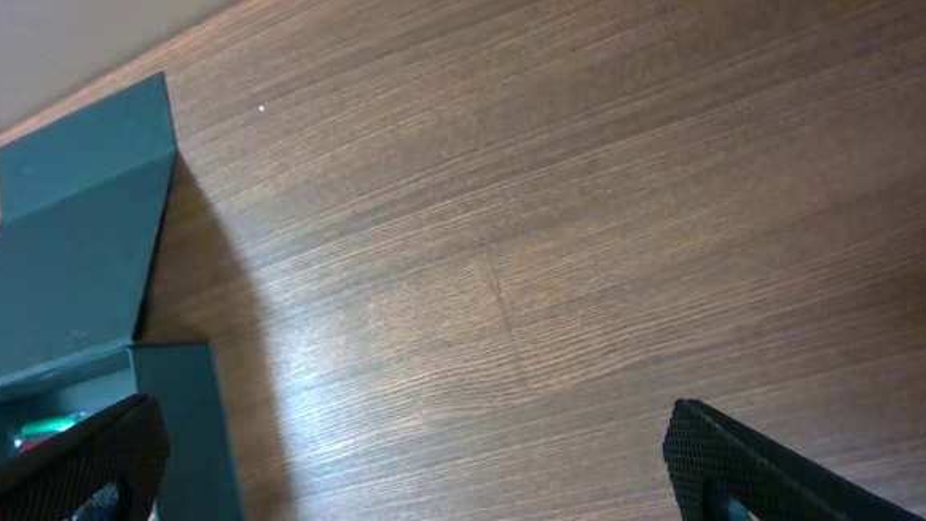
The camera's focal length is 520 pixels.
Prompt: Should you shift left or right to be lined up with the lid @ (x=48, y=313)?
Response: Left

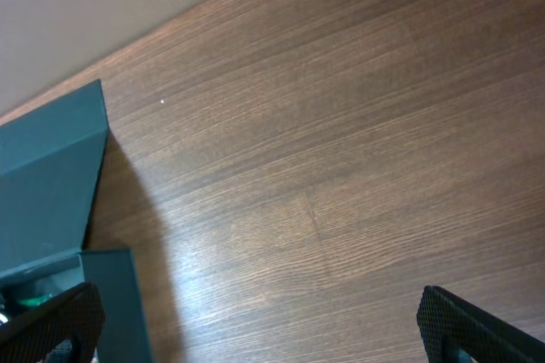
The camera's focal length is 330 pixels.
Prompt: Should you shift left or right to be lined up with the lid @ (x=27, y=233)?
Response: Left

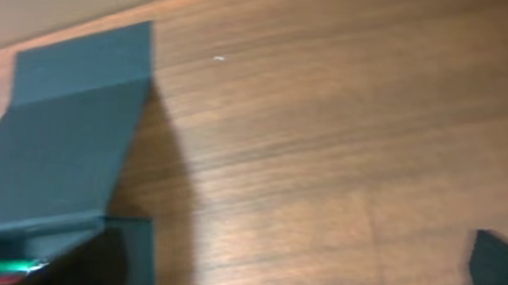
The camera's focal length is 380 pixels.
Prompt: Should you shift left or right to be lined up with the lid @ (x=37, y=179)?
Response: Left

